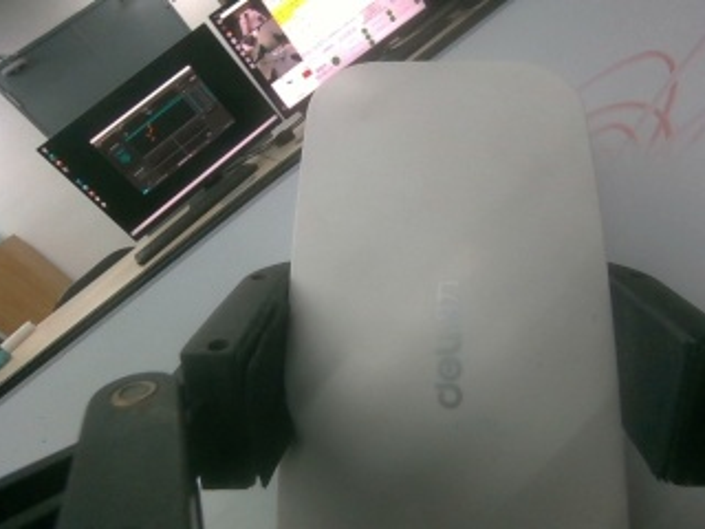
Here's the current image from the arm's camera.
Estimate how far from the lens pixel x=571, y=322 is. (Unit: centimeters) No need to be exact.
9 cm.
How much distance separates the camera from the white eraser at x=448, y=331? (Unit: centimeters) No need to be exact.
9 cm.
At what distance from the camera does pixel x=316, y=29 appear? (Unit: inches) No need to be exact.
63 in.
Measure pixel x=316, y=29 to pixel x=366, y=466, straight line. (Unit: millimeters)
1715 mm.
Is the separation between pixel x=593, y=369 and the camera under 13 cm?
Yes.
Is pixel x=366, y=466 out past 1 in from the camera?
Yes.
